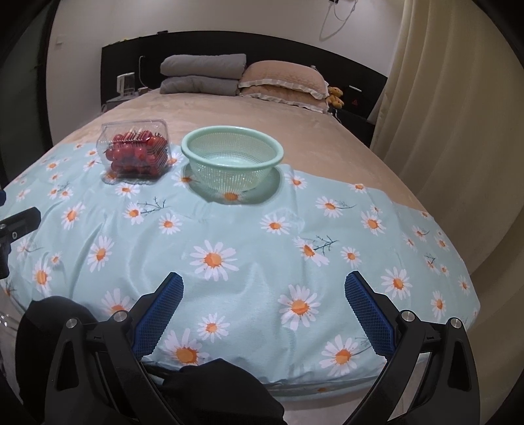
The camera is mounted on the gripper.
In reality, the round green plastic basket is 7 inches wide.
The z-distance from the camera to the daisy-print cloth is 11 inches.
